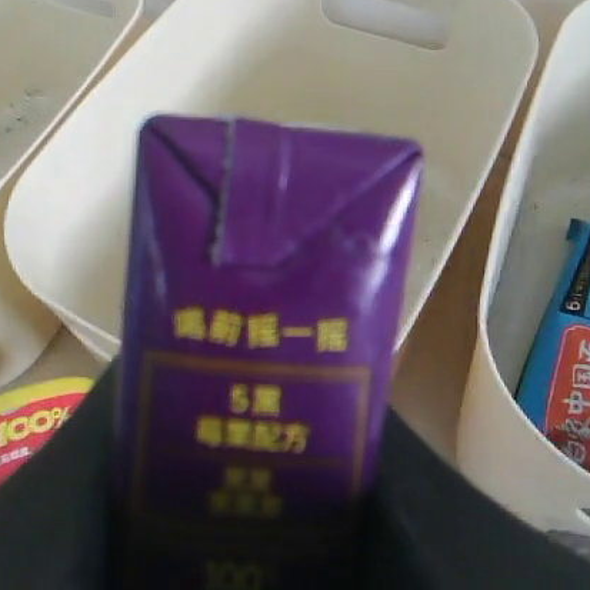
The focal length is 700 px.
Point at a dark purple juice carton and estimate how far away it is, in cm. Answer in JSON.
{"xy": [270, 243], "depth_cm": 7.1}
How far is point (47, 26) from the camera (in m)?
0.49
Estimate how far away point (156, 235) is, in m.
0.07
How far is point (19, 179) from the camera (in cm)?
30.9
